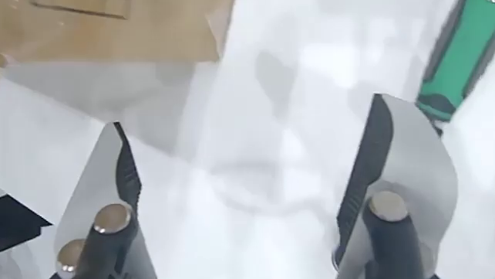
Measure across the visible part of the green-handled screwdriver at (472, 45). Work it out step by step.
Real span: about 2.8 cm
Opposite edges: (442, 29), (492, 56)
Span in the image = sqrt((492 - 442)^2 + (56 - 29)^2) = 57 px
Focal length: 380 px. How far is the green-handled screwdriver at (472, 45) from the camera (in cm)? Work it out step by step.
Depth = focal length * real span / span in the image = 380 * 2.8 / 57 = 18.7 cm
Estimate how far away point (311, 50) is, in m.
0.251
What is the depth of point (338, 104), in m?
0.249
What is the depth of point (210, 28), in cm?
24.9
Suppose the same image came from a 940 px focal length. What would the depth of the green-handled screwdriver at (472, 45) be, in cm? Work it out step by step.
Depth = focal length * real span / span in the image = 940 * 2.8 / 57 = 46.2 cm
